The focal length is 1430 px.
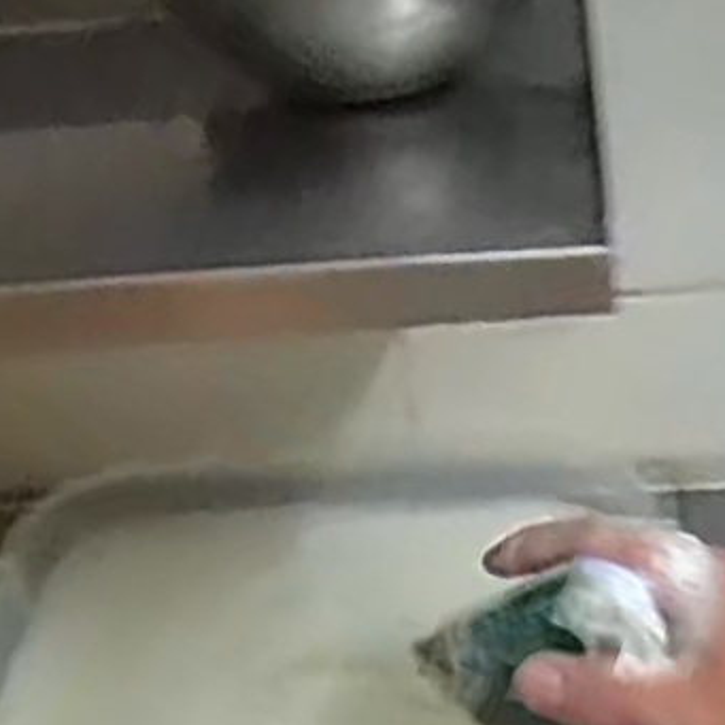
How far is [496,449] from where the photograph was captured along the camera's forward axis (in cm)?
79.7

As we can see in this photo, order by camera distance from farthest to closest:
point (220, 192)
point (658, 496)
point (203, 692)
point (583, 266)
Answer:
point (658, 496) → point (203, 692) → point (220, 192) → point (583, 266)

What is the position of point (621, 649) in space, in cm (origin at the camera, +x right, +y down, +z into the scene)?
(8.6, 9.6, 47.3)

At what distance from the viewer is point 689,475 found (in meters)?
0.79

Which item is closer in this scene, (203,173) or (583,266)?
(583,266)

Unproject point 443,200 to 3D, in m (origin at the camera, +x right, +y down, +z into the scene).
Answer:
(0.032, -0.063, 0.564)

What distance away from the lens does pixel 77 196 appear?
0.60 metres

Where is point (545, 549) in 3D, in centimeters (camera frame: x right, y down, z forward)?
(6.5, 6.6, 50.6)

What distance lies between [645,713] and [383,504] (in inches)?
12.59

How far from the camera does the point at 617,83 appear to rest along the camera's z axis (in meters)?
0.70

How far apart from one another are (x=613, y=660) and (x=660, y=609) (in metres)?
0.02

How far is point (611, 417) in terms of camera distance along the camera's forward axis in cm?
78.2

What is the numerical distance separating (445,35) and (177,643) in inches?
13.07

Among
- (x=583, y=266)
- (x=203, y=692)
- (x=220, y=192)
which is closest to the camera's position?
(x=583, y=266)

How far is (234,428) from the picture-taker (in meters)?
0.79

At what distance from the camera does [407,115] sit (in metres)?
0.56

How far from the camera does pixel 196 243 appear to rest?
57.7cm

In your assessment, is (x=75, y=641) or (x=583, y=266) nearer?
(x=583, y=266)

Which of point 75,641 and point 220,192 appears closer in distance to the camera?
point 220,192

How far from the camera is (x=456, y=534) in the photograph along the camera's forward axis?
74.6 centimetres

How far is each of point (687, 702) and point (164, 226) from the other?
10.83 inches

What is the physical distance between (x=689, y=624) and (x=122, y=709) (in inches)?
12.06

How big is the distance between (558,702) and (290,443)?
339 millimetres
